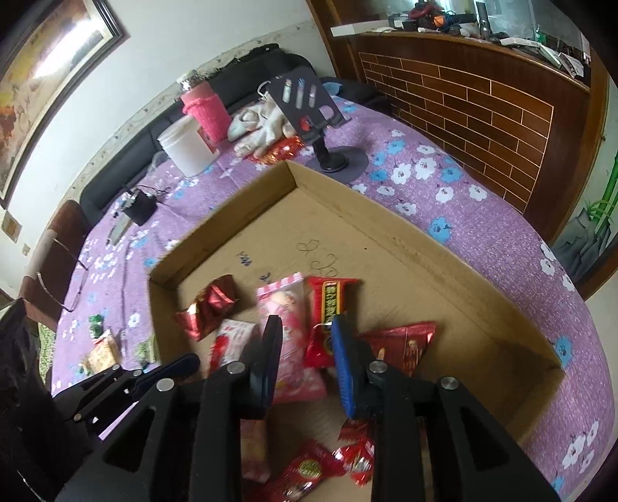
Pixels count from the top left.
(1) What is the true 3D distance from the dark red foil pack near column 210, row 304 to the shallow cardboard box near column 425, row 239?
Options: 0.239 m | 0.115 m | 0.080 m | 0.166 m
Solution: 0.166 m
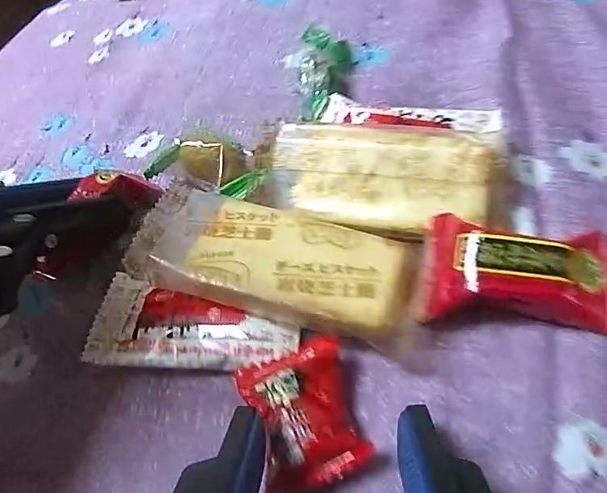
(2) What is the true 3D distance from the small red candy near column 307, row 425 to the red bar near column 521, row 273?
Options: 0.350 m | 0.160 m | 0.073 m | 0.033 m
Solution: 0.073 m
